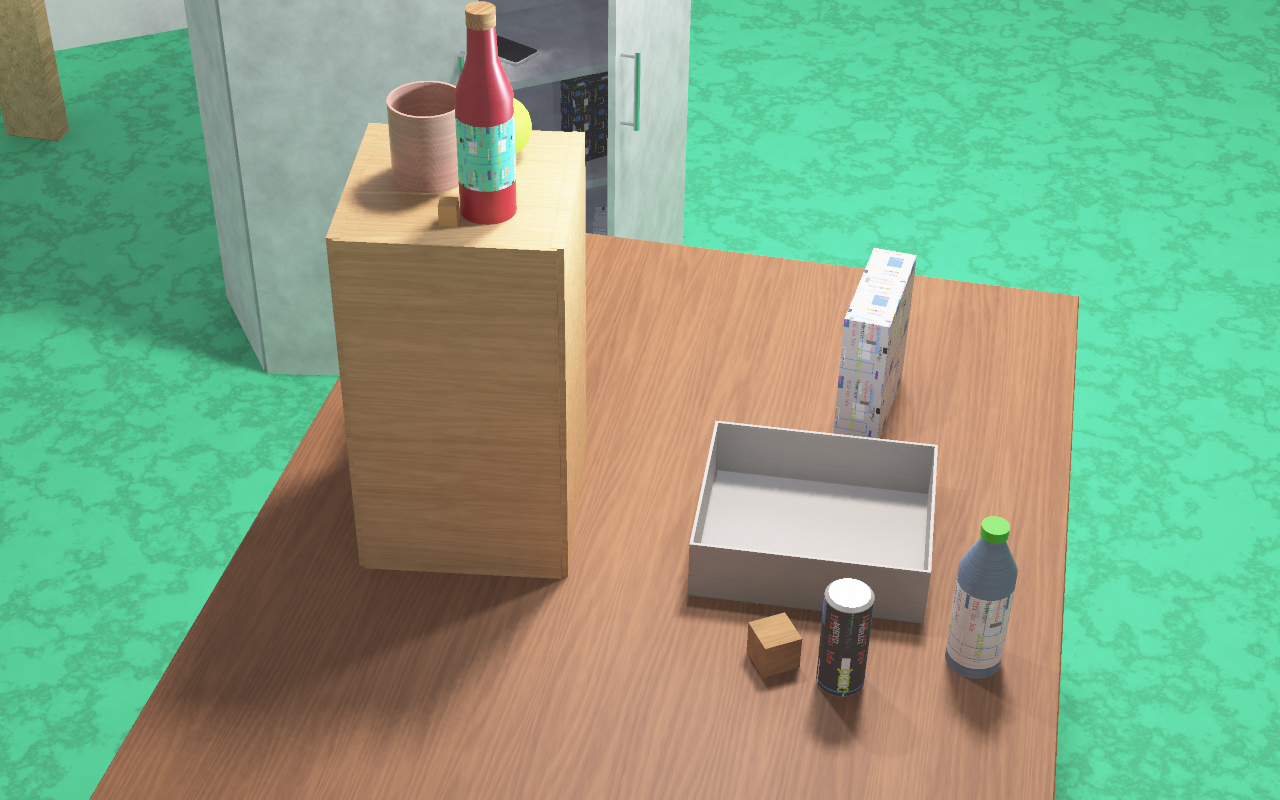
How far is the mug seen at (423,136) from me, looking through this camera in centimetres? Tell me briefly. The mug seen at (423,136) is at a depth of 194 centimetres.
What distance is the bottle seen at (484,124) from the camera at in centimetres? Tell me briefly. The bottle seen at (484,124) appears at a camera distance of 186 centimetres.
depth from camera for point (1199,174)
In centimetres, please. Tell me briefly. The depth of point (1199,174) is 433 centimetres.
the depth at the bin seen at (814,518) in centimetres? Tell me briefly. From the viewpoint of this photo, the bin seen at (814,518) is 225 centimetres away.
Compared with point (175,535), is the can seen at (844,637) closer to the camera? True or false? true
